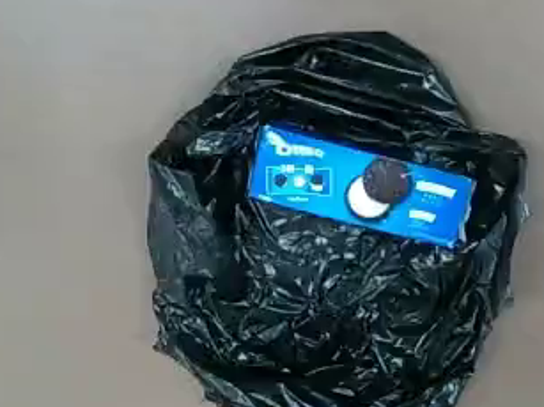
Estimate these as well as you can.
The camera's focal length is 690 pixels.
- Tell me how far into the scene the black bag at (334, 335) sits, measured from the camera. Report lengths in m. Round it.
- That's 0.65 m.
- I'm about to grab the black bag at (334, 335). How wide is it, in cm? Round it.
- My estimate is 33 cm.
